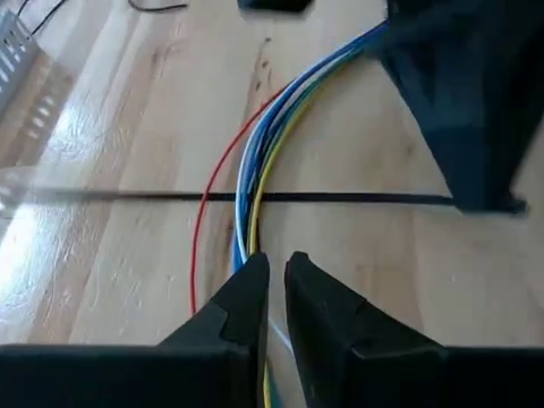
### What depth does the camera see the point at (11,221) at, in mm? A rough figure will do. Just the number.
245

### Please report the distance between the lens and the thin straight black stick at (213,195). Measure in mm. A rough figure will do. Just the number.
212

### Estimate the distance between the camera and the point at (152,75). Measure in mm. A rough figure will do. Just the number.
287

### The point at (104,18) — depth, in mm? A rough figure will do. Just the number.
357

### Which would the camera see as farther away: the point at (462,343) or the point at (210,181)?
point at (210,181)

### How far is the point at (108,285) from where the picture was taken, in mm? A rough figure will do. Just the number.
199

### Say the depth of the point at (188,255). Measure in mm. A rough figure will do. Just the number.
196

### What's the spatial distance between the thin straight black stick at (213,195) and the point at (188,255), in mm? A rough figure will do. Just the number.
38

